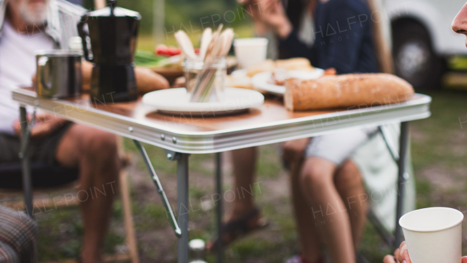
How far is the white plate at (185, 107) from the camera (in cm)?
163.0
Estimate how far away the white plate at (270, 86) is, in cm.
201.0
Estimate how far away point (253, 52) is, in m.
2.301
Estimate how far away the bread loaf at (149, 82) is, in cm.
195.2
